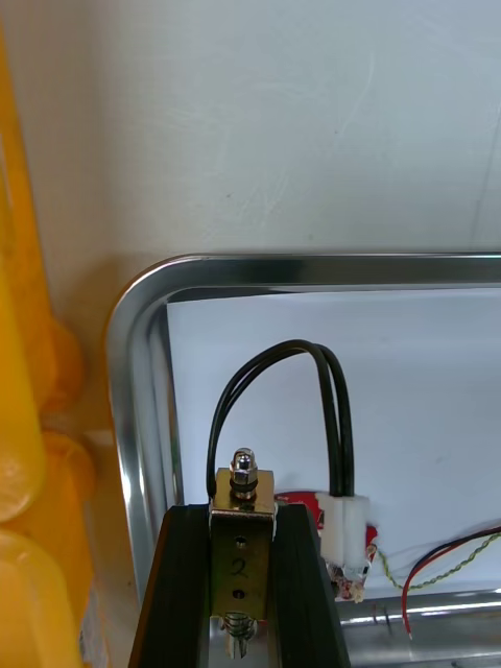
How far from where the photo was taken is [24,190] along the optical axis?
15.9 centimetres

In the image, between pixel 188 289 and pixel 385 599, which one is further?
pixel 385 599

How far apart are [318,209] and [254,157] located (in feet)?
0.113

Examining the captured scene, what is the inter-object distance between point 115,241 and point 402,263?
0.379 ft

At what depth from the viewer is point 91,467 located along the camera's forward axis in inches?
8.30

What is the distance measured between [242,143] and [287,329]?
8.2cm

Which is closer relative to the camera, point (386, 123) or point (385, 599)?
point (386, 123)

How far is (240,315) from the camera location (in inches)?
7.31

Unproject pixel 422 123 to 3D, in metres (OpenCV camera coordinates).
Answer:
(0.073, -0.081, 0.164)

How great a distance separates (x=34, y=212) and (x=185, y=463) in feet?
0.456

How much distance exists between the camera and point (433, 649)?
0.248 m

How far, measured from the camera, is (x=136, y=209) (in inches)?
6.65

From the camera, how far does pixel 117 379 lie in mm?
163

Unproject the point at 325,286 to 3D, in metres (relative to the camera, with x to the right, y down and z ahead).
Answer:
(0.032, -0.014, 0.154)

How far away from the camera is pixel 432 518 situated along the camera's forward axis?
0.240m

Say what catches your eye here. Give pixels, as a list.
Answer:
- black cable (330,409)

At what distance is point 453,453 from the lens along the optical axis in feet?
0.734
